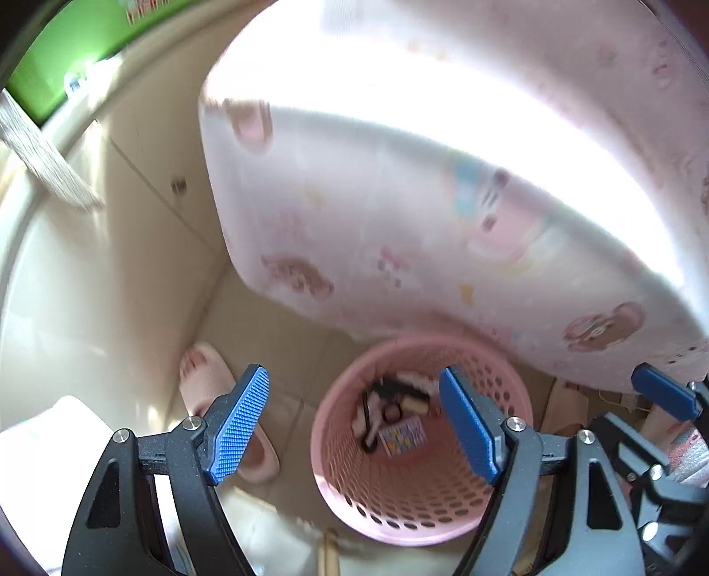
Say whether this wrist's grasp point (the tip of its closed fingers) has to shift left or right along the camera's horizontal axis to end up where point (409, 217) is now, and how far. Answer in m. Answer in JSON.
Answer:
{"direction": "right", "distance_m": 0.026}

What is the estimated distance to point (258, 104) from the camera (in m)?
0.084

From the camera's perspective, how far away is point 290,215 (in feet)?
0.523

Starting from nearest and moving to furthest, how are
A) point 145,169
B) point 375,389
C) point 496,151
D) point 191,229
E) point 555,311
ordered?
point 496,151 < point 555,311 < point 145,169 < point 191,229 < point 375,389

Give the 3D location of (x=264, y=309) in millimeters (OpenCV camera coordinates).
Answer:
(-165, 25, 490)

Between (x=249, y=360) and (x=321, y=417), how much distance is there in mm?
274

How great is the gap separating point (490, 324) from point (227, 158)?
0.221 metres

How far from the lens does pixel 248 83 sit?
3.26 inches

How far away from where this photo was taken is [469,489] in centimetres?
25.9

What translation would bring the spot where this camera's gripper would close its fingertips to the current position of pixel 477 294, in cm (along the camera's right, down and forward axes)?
(8.3, -3.6, 3.6)

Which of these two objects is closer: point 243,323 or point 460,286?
point 460,286

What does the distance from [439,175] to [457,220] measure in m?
0.026

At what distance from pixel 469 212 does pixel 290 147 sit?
3.11 inches

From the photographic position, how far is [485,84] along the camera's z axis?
87 millimetres

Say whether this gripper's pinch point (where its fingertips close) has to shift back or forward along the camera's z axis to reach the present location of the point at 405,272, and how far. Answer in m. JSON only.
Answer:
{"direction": "forward", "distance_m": 0.052}

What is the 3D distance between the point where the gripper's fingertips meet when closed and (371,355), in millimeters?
130

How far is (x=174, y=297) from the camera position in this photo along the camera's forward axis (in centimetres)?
37.8

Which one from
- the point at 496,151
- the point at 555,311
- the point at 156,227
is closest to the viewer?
the point at 496,151

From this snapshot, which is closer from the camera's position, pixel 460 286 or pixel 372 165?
pixel 372 165

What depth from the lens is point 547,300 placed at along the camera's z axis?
129 millimetres

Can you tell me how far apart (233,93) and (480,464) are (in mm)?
163

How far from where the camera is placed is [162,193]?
0.894 ft

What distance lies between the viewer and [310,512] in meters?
0.385

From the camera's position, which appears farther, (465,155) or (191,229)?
(191,229)

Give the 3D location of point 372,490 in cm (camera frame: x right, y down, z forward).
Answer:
(2.6, 25.7, 29.3)

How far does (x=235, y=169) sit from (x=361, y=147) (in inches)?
2.94

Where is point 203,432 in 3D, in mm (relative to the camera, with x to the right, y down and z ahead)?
(-45, 41, 65)
